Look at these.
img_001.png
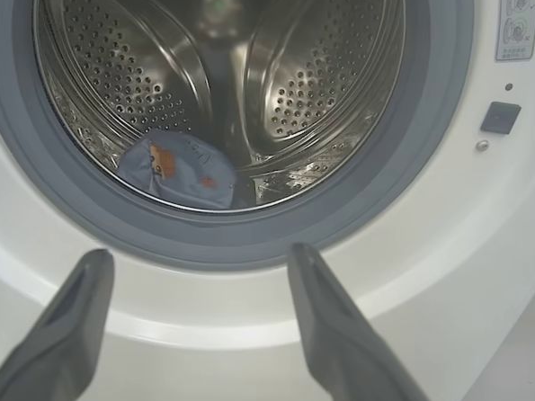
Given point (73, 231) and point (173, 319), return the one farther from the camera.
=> point (173, 319)
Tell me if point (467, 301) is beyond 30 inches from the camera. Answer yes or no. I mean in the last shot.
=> no
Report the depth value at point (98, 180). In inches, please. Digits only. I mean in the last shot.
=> 14.9
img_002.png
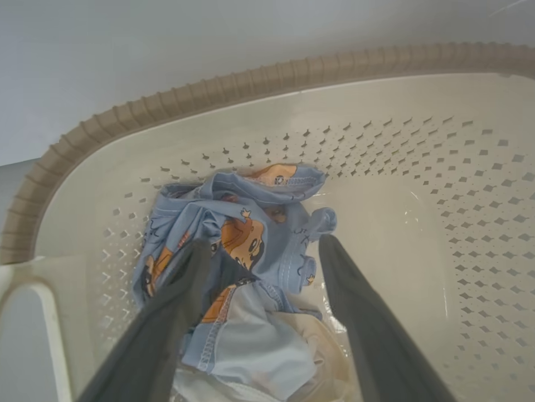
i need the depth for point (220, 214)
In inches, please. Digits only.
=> 7.0
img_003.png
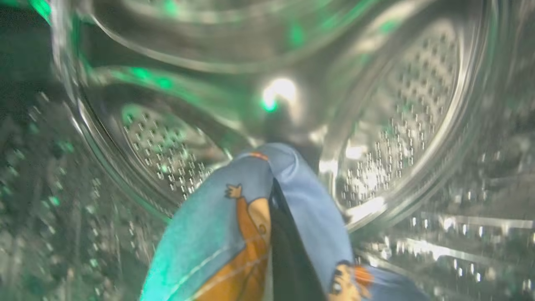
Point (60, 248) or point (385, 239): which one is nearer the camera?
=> point (60, 248)
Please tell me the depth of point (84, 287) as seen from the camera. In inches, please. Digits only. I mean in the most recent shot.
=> 8.1
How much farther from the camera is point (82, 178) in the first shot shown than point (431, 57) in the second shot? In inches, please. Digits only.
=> 9.6
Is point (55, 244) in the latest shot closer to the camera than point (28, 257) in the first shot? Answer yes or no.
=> yes
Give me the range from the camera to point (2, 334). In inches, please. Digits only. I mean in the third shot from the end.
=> 14.6
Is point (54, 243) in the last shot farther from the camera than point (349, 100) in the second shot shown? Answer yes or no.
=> yes
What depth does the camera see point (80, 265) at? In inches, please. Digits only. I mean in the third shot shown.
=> 8.4
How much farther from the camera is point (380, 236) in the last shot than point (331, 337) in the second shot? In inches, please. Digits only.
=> 2.0
